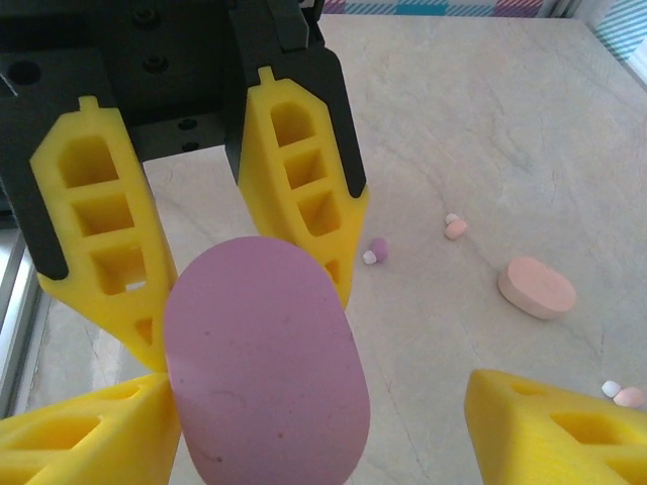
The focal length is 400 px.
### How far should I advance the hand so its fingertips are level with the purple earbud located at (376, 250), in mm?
248

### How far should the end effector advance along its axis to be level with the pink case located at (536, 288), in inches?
8.3

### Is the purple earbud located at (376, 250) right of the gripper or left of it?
right

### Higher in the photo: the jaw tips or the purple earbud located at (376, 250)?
the purple earbud located at (376, 250)

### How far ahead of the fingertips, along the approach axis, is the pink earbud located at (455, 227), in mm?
271

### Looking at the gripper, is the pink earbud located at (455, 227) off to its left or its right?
right

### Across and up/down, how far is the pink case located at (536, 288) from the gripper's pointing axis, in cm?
17.8 to the right, then 10.6 down

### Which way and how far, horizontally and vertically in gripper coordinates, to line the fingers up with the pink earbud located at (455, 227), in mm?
124 to the right, then 77 down

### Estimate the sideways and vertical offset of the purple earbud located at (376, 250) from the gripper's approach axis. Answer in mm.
49 to the right, then 89 down

